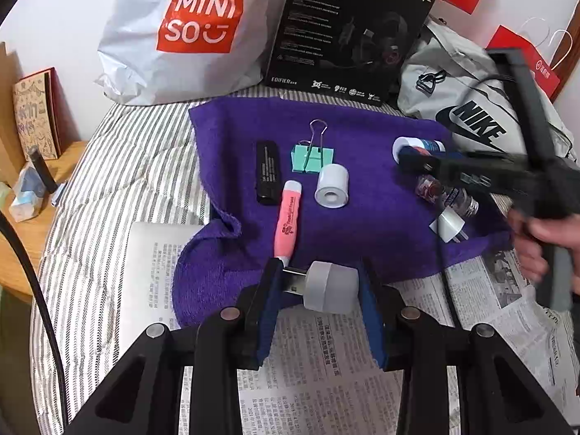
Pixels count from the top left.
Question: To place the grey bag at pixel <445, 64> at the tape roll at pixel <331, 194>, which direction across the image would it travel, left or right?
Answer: left

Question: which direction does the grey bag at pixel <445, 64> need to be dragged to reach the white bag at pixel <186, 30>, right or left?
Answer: left

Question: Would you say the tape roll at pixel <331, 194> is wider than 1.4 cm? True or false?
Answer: true

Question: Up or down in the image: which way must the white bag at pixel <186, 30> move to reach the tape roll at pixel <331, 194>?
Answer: down

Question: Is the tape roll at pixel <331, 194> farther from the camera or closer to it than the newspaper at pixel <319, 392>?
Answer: farther

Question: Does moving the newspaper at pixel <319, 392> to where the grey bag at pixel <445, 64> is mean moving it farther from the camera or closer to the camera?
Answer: farther

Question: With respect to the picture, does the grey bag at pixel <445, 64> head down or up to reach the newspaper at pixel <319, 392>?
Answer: down

